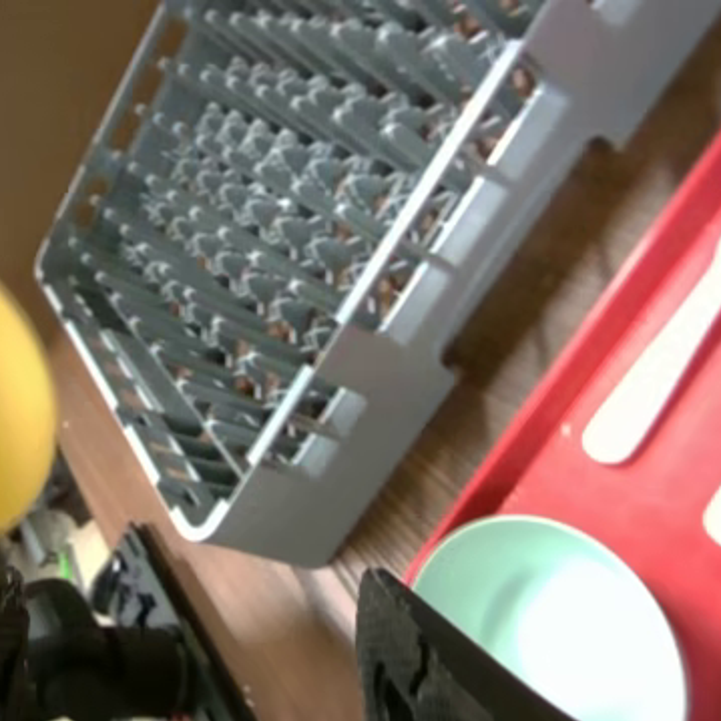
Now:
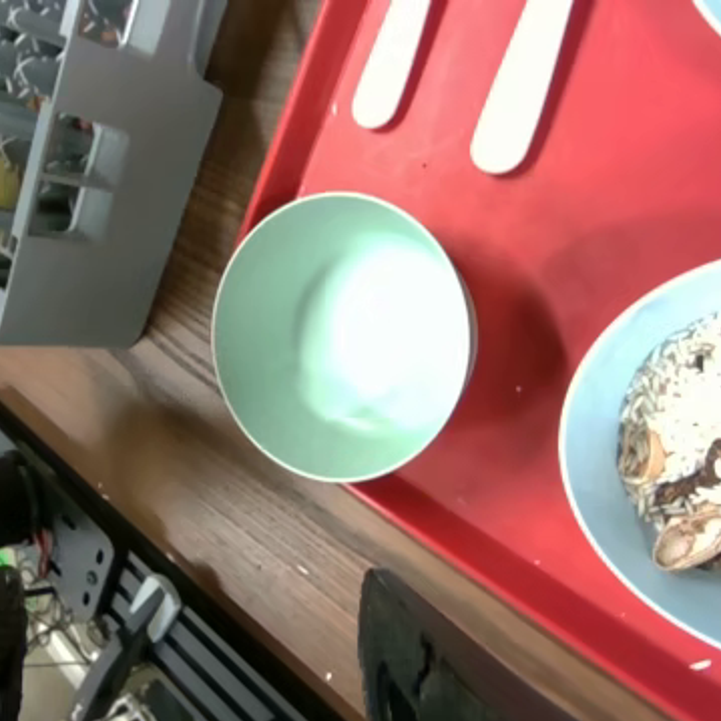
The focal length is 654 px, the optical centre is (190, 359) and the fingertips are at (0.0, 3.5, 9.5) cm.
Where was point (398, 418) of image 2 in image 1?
out of view
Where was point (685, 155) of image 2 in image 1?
out of view
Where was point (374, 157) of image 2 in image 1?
[599, 488]
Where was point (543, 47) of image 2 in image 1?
out of view
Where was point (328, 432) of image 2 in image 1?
out of view
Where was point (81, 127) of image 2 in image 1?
[329, 387]
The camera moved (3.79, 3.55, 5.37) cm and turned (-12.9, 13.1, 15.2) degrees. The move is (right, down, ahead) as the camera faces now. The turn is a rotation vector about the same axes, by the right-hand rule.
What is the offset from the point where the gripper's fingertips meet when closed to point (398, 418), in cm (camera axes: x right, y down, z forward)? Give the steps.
Same point in image 1: out of view, so can't triangulate
Depth ≈ 29.0 cm
Right of the camera = (x − centre x) × depth / focal length = (398 − 190) × 29.0 / 654 = 9.2 cm
Down from the camera = (y − centre y) × depth / focal length = (418 − 359) × 29.0 / 654 = 2.6 cm
From the fingertips = (right, down, depth) − fingertips = (9.2, 2.6, 29.0) − (0.0, 3.5, 9.5) = (9.2, -0.9, 19.5) cm
Would closing now pinch that exact spot? no
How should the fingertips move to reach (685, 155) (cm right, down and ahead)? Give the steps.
Same point in image 1: out of view, so can't triangulate
Depth ≈ 22.4 cm
Right of the camera ≈ 17.2 cm
Down from the camera ≈ -7.1 cm
From the fingertips = (right, down, depth) − fingertips = (17.2, -7.1, 22.4) − (0.0, 3.5, 9.5) = (17.2, -10.6, 12.9) cm
Would closing now pinch that exact spot? no
